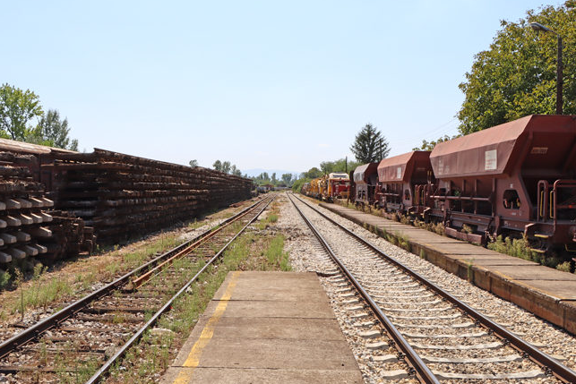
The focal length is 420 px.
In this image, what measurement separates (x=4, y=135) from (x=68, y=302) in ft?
203

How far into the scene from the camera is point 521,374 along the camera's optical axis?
4212 millimetres

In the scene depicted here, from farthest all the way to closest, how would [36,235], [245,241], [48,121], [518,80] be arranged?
[48,121]
[518,80]
[245,241]
[36,235]

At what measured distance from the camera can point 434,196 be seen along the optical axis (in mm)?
15217

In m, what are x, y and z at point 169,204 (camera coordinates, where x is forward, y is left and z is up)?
(19.02, 5.47, -0.59)

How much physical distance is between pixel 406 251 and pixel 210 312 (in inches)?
316

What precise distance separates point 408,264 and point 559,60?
11.0 meters

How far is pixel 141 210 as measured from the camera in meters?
15.5

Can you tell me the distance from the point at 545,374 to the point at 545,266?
17.9 ft

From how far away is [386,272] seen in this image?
928cm

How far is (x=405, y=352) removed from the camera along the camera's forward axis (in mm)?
4552

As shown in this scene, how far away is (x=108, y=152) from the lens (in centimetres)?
1331

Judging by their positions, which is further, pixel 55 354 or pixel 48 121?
pixel 48 121

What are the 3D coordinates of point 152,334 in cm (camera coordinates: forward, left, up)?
(508, 169, -178)

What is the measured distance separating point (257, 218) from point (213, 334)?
18.6 metres

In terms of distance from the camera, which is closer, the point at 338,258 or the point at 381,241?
the point at 338,258

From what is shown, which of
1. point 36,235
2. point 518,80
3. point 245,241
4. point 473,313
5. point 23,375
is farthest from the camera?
point 518,80

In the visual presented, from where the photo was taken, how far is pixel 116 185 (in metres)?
13.2

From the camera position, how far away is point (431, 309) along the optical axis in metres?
6.50

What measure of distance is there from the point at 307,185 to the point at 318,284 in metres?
63.5

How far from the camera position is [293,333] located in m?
5.21

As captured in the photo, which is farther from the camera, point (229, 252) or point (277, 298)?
point (229, 252)

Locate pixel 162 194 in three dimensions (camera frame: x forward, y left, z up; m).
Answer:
(18.05, 5.51, -0.13)
